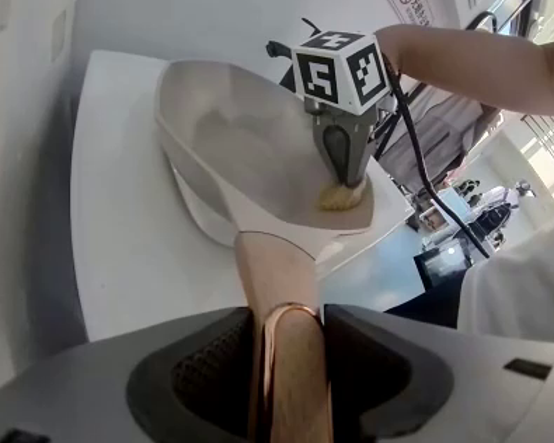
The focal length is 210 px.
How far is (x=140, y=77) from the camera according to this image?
0.781ft

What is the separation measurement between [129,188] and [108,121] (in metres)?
0.09

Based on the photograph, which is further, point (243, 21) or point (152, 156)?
point (243, 21)

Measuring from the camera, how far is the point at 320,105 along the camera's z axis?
0.23m

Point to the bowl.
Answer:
(230, 143)

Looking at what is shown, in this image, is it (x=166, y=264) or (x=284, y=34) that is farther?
(x=284, y=34)

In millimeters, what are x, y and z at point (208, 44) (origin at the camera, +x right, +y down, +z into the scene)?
(-138, -337, 316)

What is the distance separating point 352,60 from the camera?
6.06 inches

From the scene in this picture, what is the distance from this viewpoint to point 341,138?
10.48 inches

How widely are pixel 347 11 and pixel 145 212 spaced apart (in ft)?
1.90

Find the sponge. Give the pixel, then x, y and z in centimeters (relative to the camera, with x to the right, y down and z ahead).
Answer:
(344, 198), at (9.4, -3.2, 28.4)

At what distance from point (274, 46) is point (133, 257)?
0.37 meters

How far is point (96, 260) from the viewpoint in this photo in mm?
133

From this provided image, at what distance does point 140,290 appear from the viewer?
14.5 centimetres

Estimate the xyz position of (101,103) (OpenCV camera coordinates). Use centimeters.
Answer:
(-21.0, -13.3, 18.7)

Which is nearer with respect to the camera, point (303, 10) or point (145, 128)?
point (145, 128)

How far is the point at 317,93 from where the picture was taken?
0.679 ft

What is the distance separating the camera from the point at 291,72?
366 millimetres

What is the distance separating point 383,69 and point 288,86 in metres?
0.27
